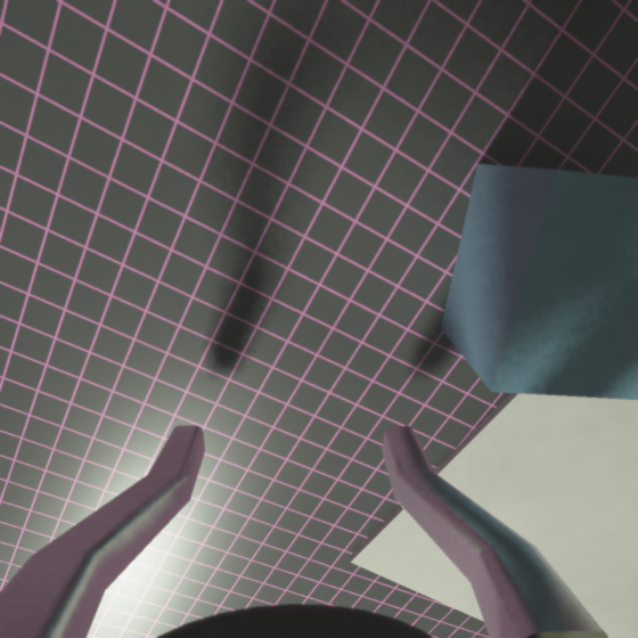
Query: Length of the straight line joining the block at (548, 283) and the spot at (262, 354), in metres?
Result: 0.082
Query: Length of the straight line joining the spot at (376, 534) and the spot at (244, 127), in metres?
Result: 0.152
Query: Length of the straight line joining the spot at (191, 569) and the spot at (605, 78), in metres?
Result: 0.216
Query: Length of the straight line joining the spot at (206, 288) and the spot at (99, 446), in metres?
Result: 0.071
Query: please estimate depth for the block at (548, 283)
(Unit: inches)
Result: 3.3
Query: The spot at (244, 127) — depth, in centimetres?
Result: 10.4
